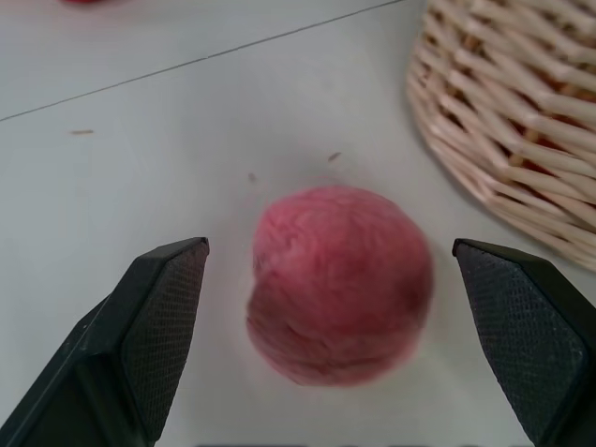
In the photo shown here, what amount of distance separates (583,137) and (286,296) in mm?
98

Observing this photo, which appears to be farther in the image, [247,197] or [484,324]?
[247,197]

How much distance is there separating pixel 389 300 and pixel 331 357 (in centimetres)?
2.0

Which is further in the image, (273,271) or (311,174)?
(311,174)

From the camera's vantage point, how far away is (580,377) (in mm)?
60

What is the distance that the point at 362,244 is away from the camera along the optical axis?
97 millimetres

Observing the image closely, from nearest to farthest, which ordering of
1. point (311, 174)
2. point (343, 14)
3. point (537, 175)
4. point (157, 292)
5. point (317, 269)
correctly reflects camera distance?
point (157, 292)
point (317, 269)
point (537, 175)
point (311, 174)
point (343, 14)

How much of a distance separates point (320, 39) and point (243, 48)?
44 millimetres

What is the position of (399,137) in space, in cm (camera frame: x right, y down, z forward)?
(4.8, -4.1, 17.4)

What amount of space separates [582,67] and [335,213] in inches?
3.11

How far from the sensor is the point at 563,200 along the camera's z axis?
4.94 inches

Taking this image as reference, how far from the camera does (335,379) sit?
95mm

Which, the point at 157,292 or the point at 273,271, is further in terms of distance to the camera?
the point at 273,271

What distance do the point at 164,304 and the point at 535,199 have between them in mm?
129

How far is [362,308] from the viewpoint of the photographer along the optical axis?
0.298 ft

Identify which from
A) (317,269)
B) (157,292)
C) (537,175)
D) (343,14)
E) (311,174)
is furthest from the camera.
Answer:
(343,14)

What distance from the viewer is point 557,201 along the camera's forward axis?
0.128 metres

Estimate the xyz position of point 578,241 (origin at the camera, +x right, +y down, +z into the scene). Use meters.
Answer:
(0.101, 0.006, 0.132)

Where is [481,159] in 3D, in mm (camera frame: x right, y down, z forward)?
(70, -25, 141)

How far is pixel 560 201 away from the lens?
0.414 ft

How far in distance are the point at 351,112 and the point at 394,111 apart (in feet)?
0.070

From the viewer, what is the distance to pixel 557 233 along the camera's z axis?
0.136 meters

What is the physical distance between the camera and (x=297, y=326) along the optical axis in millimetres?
92
